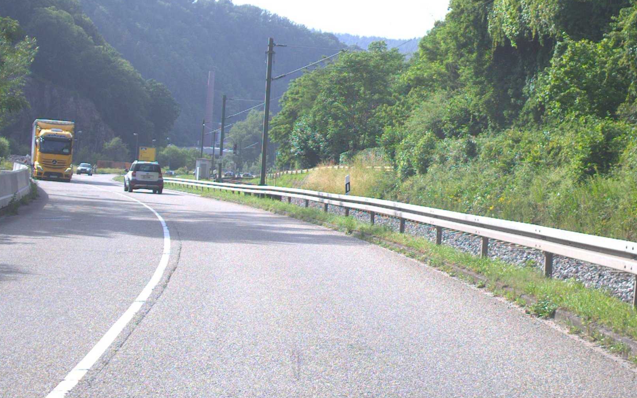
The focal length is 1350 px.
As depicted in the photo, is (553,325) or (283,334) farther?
(553,325)

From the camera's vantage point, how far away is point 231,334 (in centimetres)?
1227

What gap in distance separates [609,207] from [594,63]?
1291 cm

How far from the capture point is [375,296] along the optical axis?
638 inches

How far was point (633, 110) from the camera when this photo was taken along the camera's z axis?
4140 cm

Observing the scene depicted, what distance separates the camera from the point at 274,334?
12195mm

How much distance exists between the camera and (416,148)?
6468 cm

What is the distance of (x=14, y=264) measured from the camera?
1984 cm

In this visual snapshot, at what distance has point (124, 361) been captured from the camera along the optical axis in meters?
10.5

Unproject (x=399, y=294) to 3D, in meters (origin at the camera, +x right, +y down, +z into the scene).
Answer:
(0.99, 1.16, 16.45)

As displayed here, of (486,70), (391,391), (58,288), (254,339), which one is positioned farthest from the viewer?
(486,70)

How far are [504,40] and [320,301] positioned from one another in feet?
157

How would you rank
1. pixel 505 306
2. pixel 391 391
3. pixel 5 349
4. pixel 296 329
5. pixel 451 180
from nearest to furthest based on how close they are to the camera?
pixel 391 391 < pixel 5 349 < pixel 296 329 < pixel 505 306 < pixel 451 180

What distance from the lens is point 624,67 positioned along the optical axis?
153 feet

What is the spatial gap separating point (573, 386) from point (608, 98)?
40113 mm

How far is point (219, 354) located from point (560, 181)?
2953cm

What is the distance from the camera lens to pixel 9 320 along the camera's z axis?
13.1 metres

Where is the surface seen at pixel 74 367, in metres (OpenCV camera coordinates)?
(-1.83, 1.26, 10.15)

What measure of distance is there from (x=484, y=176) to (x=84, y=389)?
4135 centimetres

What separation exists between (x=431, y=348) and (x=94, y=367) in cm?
297

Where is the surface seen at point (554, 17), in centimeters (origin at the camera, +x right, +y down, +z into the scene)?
(898, -688, 5109)

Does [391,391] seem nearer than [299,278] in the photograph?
Yes
